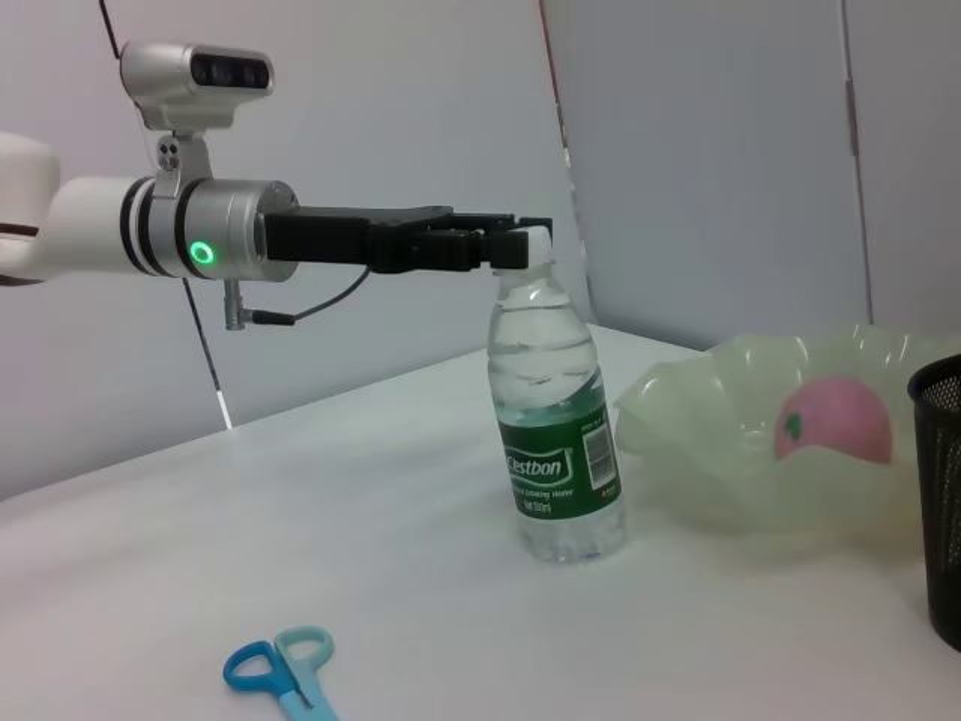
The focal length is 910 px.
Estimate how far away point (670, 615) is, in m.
0.427
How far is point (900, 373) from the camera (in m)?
0.554
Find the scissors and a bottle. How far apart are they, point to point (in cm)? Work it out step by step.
Scissors: at (292, 676), depth ≈ 42.7 cm
Bottle: at (542, 367), depth ≈ 45.6 cm
Offset in the image plane ≈ 18.7 cm
Depth offset = 45.6 - 42.7 = 2.9 cm
Total distance = sqrt(offset in the image plane^2 + depth offset^2) = sqrt(18.7^2 + 2.9^2) = 18.9 cm
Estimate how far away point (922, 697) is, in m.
0.345
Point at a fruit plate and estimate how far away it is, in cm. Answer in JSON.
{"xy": [698, 416], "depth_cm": 58.7}
